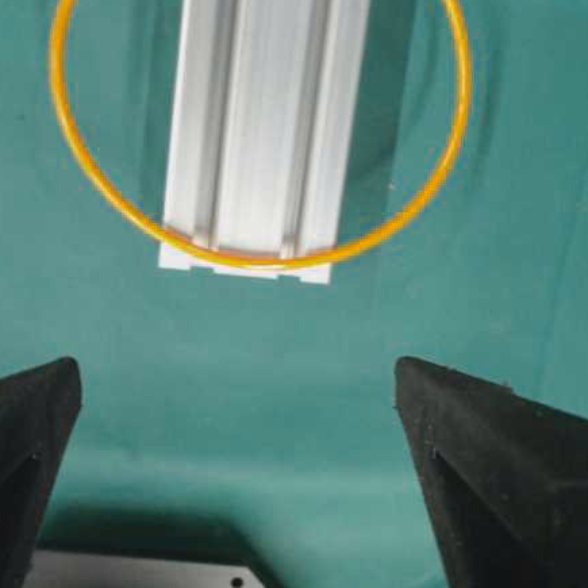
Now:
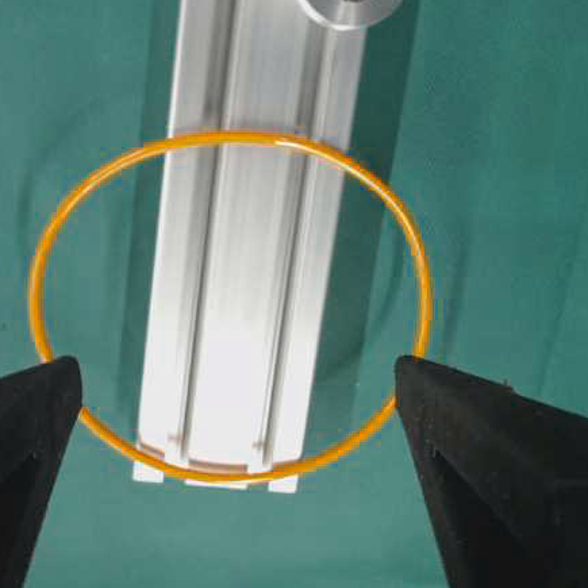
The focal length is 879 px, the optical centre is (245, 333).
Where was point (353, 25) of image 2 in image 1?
out of view
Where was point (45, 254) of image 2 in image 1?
[68, 20]
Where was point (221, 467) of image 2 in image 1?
[251, 253]
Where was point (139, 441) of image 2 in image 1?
[166, 226]
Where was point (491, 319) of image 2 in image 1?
[529, 116]
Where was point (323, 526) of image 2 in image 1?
[353, 343]
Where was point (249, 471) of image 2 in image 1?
[281, 257]
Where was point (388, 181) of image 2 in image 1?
out of view
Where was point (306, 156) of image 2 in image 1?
out of view
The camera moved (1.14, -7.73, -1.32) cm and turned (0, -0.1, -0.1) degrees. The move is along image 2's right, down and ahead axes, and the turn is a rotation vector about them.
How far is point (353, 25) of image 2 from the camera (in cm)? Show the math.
In image 1: out of view, so can't triangulate
Estimated depth ≈ 24.4 cm
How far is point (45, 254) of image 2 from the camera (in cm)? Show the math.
In image 1: (68, 20)
Lens distortion: small
Corrected for the turn = (68, 20) rotated by (0, 0.1, 0.1) degrees = (70, 20)
Disparity in y = 20 - 254 = -234 px
Pixels from centre = 20 - 333 = -313 px
Depth = (focal length * move down - pixels from centre * move ahead) / disparity = (879 * (-7.73) - (-313) * (-1.32)) / (-234) = (-6794.67 - 413.16) / (-234) = -7207.83 / (-234) = 30.8 cm
